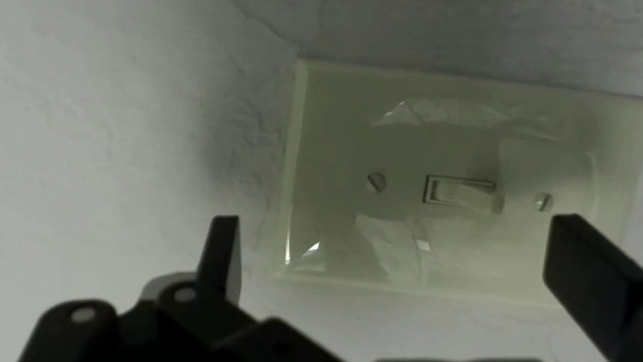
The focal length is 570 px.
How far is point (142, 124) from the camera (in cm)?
19.8
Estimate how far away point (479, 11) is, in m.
0.19
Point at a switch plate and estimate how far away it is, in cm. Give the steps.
Position in the image: (395, 130)
Edges: (285, 167), (630, 206)
Apparent size = √((630 − 285)² + (206 − 167)²) = 347 px
True size ≈ 12.4 cm
Distance = focal length × true size ÷ apparent size = 570 × 12.4 ÷ 347 = 20.4 cm
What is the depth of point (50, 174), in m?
0.20
